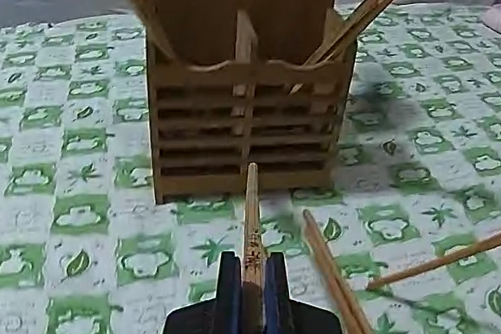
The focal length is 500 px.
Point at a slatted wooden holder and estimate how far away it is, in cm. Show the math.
Position in the image: (243, 17)
Edge pixels: (147, 68), (355, 55)
Span in pixels = √((355 - 147)² + (68 - 55)²) = 208 px
Actual span ≈ 14.4 cm
Distance = focal length × actual span / span in pixels = 500 × 14.4 / 208 = 34.6 cm
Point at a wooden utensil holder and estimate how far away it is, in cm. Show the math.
Position in the image: (239, 112)
Edge pixels: (149, 110), (346, 98)
Span in pixels = √((346 - 149)² + (110 - 98)²) = 197 px
Actual span ≈ 14.3 cm
Distance = focal length × actual span / span in pixels = 500 × 14.3 / 197 = 36.3 cm
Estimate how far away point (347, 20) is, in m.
0.324
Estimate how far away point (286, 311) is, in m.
0.092
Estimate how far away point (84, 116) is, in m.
0.467
